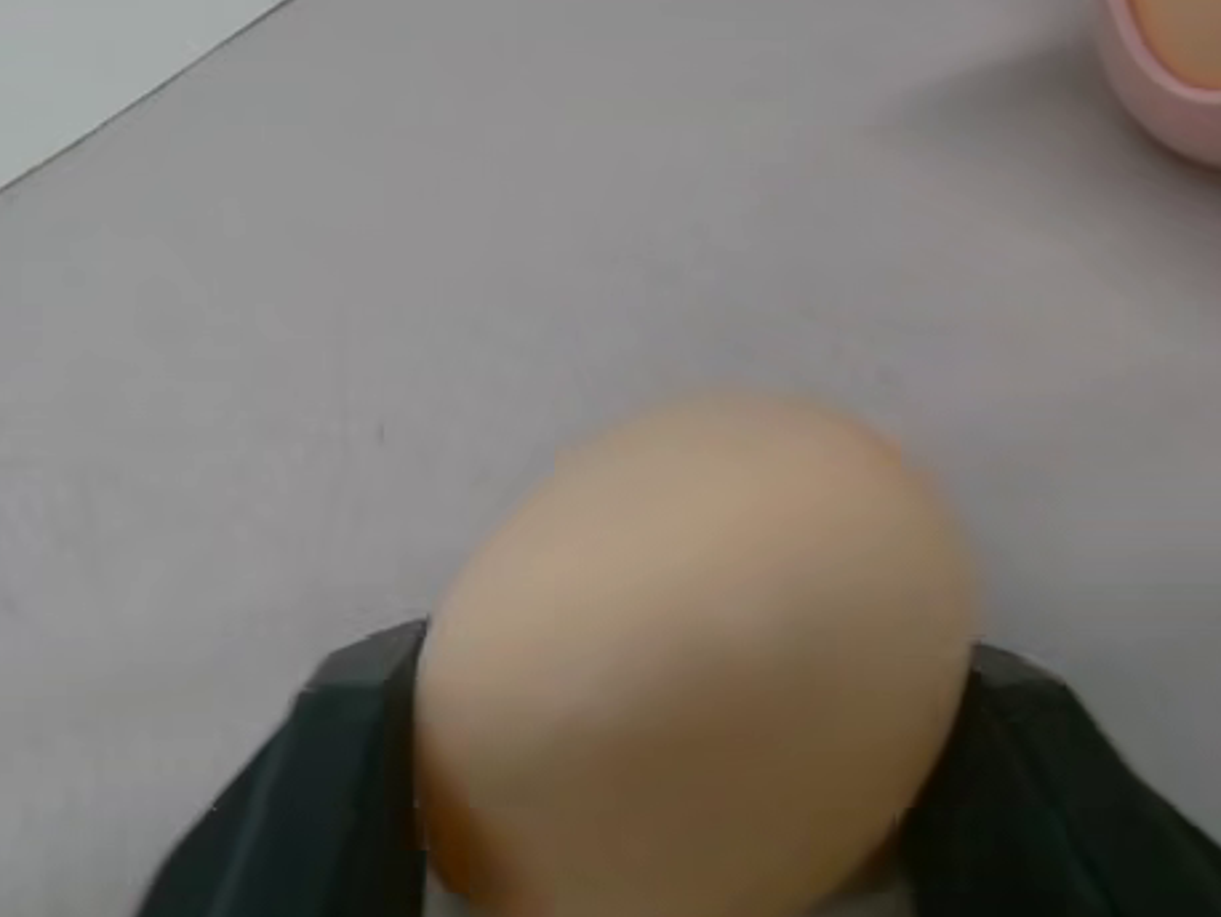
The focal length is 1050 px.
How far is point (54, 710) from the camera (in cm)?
11.2
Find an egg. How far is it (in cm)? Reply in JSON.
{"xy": [694, 678], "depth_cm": 7.3}
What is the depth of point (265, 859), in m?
0.065
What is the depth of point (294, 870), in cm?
6.5
